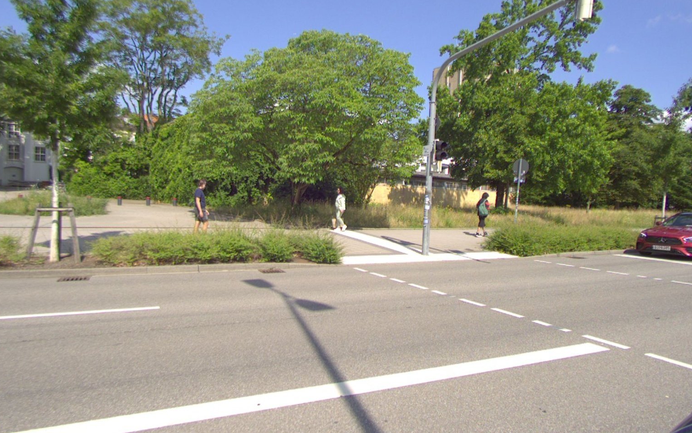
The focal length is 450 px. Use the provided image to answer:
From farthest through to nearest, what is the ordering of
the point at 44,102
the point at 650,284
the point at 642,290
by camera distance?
the point at 650,284
the point at 642,290
the point at 44,102

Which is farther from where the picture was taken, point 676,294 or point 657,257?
point 657,257

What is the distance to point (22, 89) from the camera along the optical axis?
25.4 feet

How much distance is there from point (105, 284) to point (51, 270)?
57.7 inches

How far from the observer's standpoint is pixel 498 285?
8.70m

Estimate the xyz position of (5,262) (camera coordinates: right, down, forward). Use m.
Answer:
(-6.40, 0.83, 8.10)

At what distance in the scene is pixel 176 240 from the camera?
9631 millimetres

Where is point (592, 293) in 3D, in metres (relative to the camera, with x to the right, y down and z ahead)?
(4.30, 1.30, 8.21)

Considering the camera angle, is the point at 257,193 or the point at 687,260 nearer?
the point at 687,260

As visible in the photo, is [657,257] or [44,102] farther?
[657,257]

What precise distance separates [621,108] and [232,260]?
41832 millimetres

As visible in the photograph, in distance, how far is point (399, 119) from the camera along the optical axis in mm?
18044

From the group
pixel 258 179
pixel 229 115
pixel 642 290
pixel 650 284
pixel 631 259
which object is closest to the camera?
pixel 642 290

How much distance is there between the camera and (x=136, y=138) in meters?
38.2

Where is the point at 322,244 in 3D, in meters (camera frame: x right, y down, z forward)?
(-0.57, 0.64, 10.71)

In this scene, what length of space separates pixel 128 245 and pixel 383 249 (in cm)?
704

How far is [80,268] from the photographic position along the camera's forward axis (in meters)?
8.24

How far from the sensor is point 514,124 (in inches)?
1115

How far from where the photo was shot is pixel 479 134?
26.9m

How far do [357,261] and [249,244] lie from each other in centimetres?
274

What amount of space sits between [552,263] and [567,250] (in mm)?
3149

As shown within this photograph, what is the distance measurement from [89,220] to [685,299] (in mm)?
17282

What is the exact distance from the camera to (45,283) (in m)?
7.38
